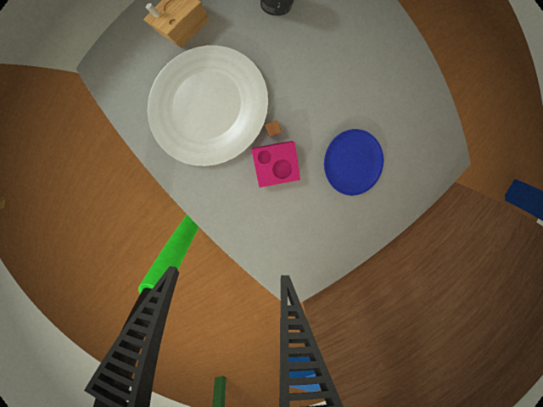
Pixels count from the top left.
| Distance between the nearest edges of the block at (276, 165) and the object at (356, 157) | 57 millimeters |
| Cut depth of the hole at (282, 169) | 11 millimeters |
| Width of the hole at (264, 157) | 26 millimeters |
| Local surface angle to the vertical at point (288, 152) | 90 degrees |
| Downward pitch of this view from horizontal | 69 degrees |
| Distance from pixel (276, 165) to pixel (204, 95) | 204 millimeters |
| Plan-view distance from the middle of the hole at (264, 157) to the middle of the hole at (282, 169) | 42 millimeters |
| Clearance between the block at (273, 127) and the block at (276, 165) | 17 millimeters |
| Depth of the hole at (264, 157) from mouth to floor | 9 millimeters |
